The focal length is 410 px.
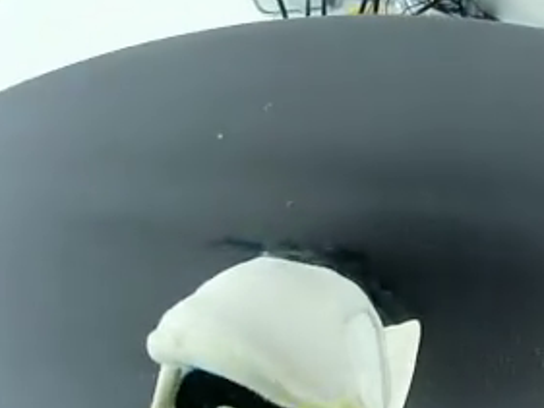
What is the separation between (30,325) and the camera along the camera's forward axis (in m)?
0.247

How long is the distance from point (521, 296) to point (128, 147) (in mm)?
238

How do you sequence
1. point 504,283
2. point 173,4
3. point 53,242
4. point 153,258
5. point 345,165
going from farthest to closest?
point 173,4
point 53,242
point 153,258
point 345,165
point 504,283

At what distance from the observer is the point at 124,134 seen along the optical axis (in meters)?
0.252

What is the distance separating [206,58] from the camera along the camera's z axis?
246mm

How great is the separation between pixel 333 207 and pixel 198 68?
12.6 centimetres

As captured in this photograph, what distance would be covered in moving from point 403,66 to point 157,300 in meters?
0.186

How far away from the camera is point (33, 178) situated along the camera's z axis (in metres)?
0.275

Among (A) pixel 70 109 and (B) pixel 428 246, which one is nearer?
(B) pixel 428 246

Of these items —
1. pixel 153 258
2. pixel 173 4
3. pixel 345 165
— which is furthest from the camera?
pixel 173 4

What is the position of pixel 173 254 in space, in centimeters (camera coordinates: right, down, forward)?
(-5.5, 2.7, 22.0)

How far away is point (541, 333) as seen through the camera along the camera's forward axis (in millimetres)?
154

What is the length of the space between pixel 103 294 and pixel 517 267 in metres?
0.230

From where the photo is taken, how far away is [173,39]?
0.261m

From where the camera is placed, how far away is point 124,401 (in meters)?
0.211

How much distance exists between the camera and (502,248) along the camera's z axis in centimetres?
17.0

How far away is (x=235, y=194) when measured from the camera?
0.217 meters

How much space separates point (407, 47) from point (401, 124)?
0.050 meters

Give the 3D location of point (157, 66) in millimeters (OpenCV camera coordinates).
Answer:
(-78, -94, 258)

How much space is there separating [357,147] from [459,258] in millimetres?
74

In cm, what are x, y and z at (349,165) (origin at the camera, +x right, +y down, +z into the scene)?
(3.8, -2.0, 20.2)

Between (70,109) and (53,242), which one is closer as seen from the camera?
(53,242)

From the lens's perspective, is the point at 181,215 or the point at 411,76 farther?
the point at 181,215
